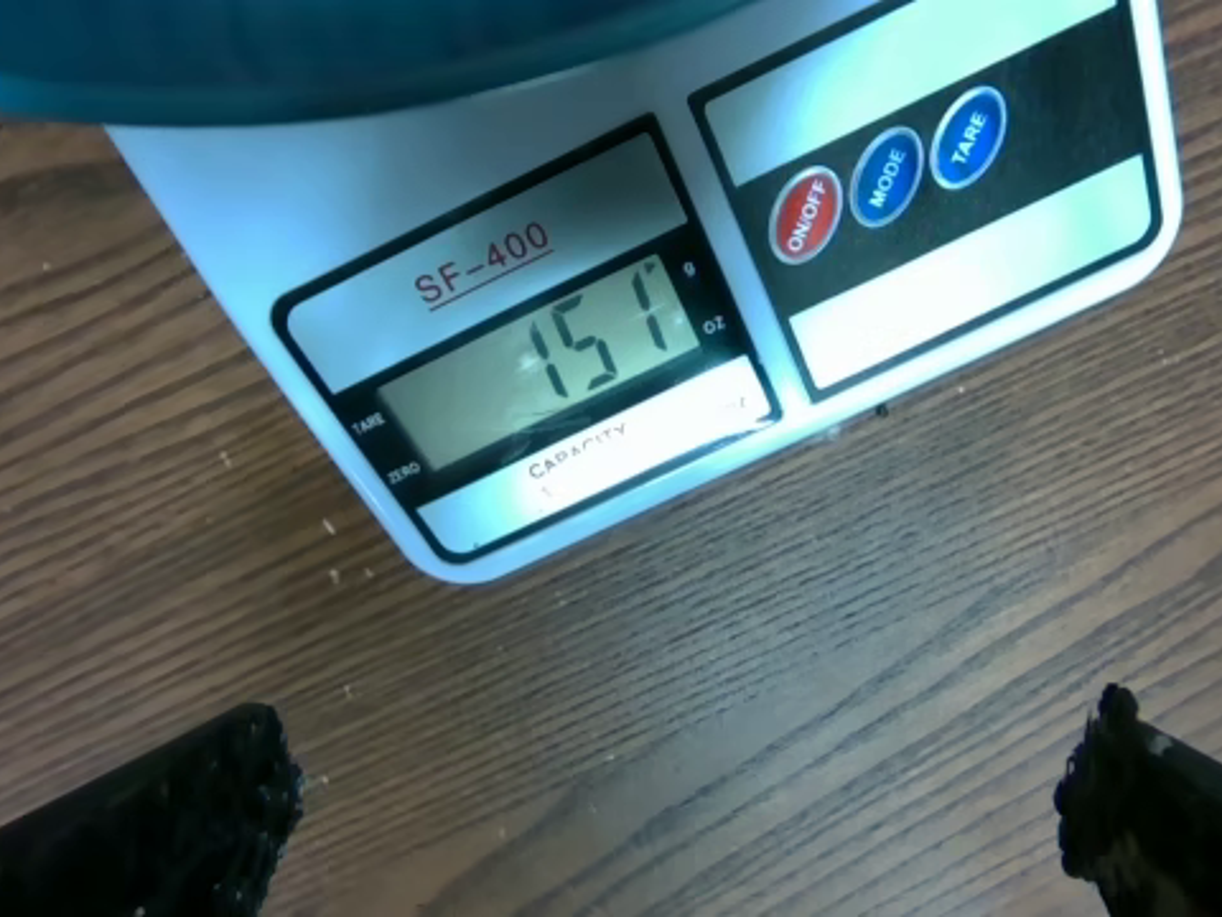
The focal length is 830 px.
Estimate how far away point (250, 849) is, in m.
0.087
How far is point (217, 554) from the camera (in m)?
0.164
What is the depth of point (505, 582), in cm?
17.1
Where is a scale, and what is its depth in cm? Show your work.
Location: (584, 278)
Opposite edges: (264, 361), (1178, 180)
Apparent span = √((1178 − 264)² + (361 − 180)²) = 932 px
Real span ≈ 15.5 cm
Distance = focal length × real span / apparent span = 830 × 15.5 / 932 = 13.8 cm
